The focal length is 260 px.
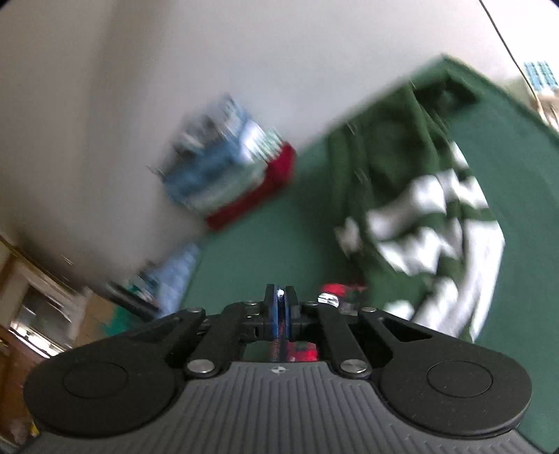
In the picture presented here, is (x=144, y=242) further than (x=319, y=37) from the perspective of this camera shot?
Yes

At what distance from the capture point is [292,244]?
0.38 metres

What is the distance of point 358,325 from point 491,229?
17.3cm

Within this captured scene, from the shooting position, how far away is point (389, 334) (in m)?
0.07

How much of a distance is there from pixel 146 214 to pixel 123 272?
2.073 ft

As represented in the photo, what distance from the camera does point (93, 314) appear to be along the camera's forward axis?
113.6 centimetres

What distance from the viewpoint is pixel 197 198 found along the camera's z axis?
0.58 metres

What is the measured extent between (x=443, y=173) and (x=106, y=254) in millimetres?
1455

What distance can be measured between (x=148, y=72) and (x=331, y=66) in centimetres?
42.4

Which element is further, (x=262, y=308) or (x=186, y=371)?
(x=262, y=308)

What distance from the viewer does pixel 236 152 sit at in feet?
1.59

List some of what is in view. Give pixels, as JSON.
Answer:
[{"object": "red plaid garment", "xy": [304, 351]}]

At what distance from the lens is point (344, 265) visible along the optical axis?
0.915ft

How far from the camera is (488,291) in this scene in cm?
14.6

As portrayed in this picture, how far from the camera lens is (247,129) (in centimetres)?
54.0

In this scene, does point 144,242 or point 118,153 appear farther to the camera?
point 144,242

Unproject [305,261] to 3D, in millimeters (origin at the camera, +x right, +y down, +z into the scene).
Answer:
(32, 39, 333)

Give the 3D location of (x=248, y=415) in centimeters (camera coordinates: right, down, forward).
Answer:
(-0.6, 3.6, 4.2)
